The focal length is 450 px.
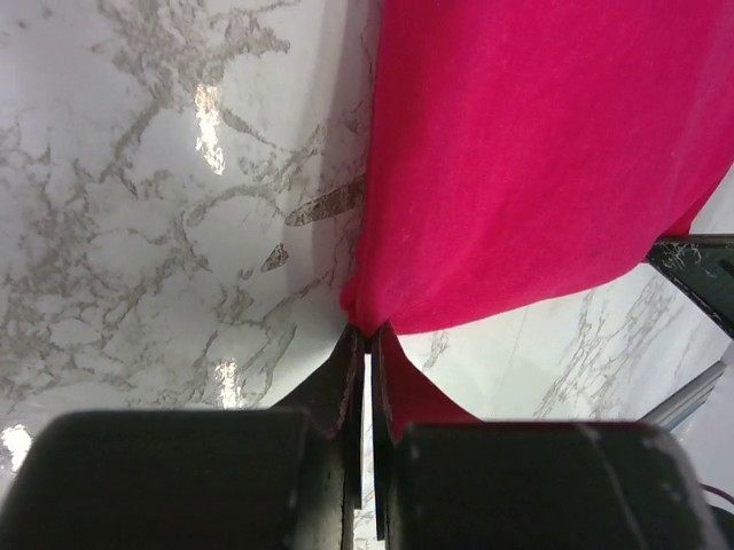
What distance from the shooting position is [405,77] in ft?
0.37

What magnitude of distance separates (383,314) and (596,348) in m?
0.22

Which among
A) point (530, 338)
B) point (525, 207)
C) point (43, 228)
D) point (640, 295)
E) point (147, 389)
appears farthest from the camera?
point (640, 295)

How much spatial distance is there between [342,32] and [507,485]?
0.334 ft

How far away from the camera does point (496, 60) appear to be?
0.12 meters

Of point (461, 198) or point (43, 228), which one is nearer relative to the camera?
point (43, 228)

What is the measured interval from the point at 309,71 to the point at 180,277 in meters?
0.06

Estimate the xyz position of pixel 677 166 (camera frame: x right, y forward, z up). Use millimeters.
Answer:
(149, 218, 54)

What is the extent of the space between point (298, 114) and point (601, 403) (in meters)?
0.37

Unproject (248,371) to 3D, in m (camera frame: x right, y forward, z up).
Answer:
(-0.037, 0.134, -0.028)

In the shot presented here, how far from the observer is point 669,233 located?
25.1cm

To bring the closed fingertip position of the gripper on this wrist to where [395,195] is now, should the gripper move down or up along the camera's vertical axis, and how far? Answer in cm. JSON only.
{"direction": "up", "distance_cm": 4.1}

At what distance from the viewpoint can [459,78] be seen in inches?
4.59

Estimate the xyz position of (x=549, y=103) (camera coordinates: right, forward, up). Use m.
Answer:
(0.058, 0.147, 0.057)

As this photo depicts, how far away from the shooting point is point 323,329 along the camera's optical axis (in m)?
0.14

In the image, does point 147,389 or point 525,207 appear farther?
point 525,207

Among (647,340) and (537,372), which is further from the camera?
(647,340)

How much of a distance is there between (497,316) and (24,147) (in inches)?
6.91

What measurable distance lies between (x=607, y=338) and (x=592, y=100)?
0.20m

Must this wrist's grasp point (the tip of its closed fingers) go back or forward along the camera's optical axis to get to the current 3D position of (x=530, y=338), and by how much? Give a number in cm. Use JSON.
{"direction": "forward", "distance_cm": 8.4}

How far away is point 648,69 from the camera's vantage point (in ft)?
0.55

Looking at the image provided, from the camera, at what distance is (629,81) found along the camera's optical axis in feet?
0.54

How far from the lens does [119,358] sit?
4.27 inches

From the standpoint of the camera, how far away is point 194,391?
126 mm

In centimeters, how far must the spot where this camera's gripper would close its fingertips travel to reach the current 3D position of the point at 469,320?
5.3

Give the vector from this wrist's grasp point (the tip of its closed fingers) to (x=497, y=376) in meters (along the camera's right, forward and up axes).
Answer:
(0.066, 0.083, -0.033)

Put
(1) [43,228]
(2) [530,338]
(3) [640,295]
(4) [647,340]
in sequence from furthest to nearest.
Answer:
(4) [647,340] → (3) [640,295] → (2) [530,338] → (1) [43,228]
